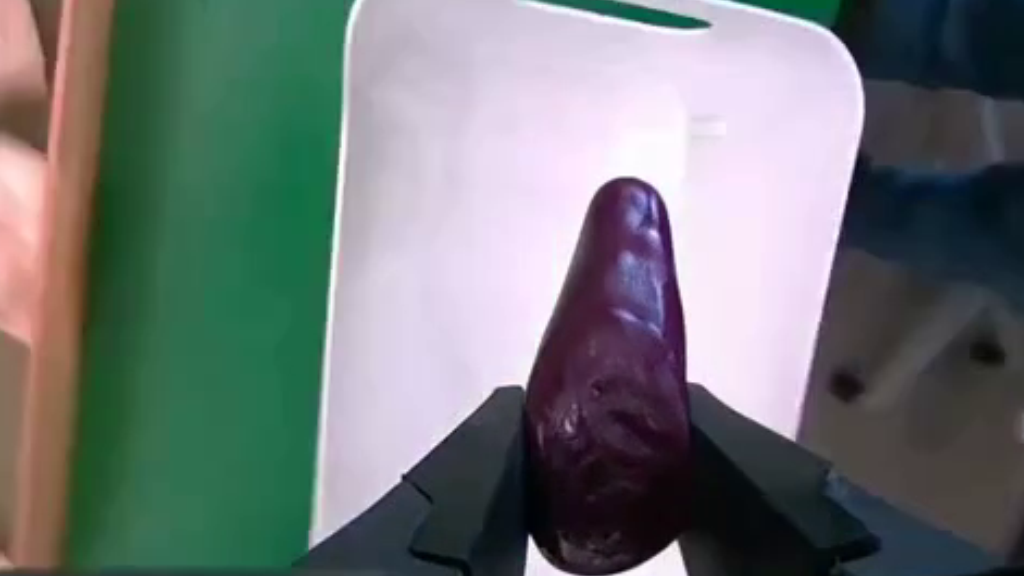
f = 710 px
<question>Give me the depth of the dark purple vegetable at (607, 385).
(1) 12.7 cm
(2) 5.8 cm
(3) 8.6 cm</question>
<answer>(3) 8.6 cm</answer>
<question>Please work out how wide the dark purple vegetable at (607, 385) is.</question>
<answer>2.0 cm</answer>
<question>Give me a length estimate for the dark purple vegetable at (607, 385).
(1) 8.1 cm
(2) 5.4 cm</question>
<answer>(2) 5.4 cm</answer>
